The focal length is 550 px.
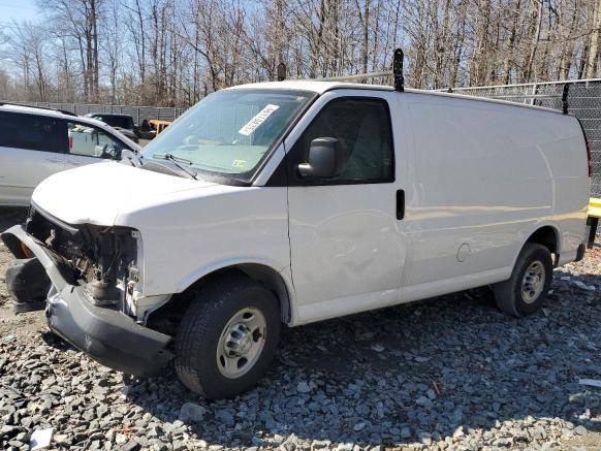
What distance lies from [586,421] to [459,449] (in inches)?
46.8

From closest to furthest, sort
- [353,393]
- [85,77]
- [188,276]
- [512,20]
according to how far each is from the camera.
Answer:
[188,276] < [353,393] < [512,20] < [85,77]

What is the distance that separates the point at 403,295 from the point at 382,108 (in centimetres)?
156

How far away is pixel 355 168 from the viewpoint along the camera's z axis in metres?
4.23

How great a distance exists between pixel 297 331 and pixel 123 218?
2310 mm

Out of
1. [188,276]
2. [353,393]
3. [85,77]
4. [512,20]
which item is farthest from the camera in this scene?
[85,77]

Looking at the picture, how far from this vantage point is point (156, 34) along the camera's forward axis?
4790 centimetres

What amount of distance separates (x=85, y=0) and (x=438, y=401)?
64.3 meters

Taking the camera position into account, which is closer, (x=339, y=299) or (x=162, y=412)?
(x=162, y=412)

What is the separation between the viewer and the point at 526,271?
19.6 feet

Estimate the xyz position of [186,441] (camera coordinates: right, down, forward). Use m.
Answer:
(-0.69, 1.31, 3.32)

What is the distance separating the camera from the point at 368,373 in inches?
173

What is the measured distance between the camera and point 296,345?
4.74 m

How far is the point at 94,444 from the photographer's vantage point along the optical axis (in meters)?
3.20

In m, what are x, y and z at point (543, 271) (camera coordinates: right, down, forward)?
(2.70, 0.52, 6.20)

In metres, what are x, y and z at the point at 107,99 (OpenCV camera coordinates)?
(-19.16, -12.53, 54.83)

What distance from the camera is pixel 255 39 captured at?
24253 millimetres

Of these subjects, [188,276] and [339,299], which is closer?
[188,276]

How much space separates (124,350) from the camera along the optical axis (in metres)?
3.19

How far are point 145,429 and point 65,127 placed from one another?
23.5ft

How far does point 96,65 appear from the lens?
57594 millimetres

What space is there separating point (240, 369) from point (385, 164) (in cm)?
194
